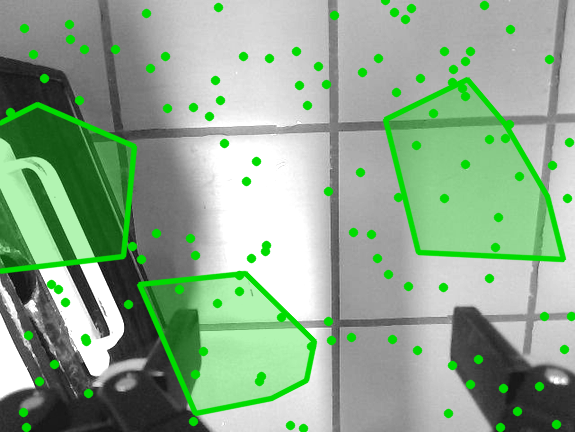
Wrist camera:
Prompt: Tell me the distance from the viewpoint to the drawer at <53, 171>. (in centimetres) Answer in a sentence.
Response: The range from the camera to the drawer at <53, 171> is 31.6 cm.

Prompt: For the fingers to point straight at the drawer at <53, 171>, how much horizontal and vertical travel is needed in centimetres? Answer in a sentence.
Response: Relative to where the gripper currently aims, the drawer at <53, 171> lies 19.7 cm to the left and 3.7 cm up.

